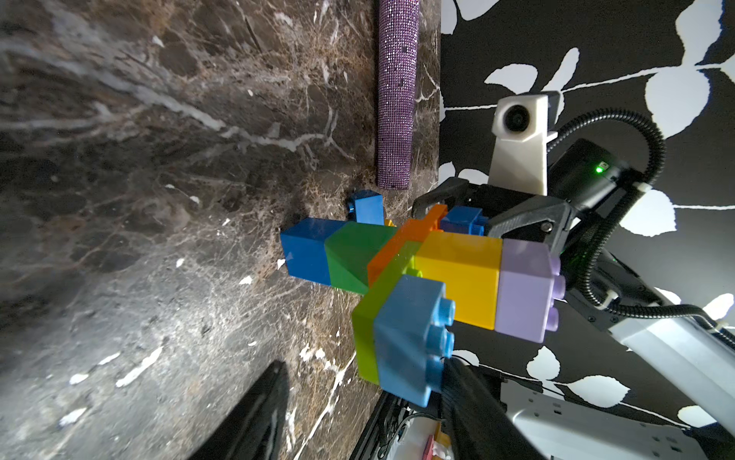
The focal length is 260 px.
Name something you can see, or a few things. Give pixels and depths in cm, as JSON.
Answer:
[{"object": "light blue prong", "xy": [410, 338], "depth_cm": 8.8}]

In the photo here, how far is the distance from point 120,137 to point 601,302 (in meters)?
0.371

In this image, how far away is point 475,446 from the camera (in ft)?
0.227

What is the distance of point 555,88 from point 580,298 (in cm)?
42.9

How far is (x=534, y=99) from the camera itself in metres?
0.200

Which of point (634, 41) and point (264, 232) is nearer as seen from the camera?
point (264, 232)

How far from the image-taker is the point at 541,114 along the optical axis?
0.201 m

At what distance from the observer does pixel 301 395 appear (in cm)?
21.4

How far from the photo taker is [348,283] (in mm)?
157

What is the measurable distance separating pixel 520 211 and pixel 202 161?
200 millimetres

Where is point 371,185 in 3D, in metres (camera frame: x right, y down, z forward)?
(0.012, -0.040, 0.294)

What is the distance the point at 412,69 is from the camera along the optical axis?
265mm

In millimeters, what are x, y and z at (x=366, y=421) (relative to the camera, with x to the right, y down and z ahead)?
(7, 238, 331)

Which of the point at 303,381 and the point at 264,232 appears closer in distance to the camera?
the point at 264,232

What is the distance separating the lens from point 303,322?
0.209 meters

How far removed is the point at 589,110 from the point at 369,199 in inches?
20.17

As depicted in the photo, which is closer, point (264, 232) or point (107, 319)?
point (107, 319)

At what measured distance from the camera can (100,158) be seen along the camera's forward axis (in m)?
0.098
